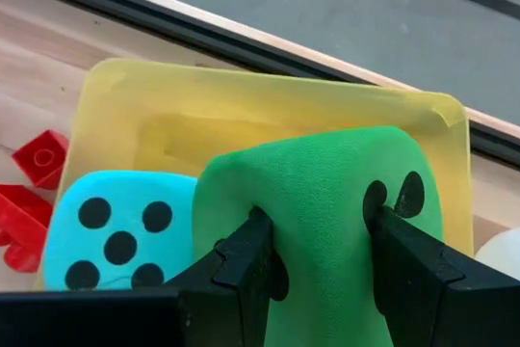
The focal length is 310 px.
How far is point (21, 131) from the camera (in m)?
0.258
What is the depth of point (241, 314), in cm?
5.9
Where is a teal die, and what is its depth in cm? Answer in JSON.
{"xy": [118, 244], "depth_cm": 16.5}
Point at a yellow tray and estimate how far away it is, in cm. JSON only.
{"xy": [168, 115], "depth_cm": 26.4}
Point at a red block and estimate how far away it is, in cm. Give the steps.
Position in the image: (20, 211)
Opposite edges: (6, 231), (31, 192)
Size in pixels = sqrt((31 - 6)**2 + (231 - 192)**2) = 46 px
Actual size ~ 3.4 cm
Depth = focal length * actual size / size in pixels = 310 * 3.4 / 46 = 22.9 cm
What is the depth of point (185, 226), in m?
0.170
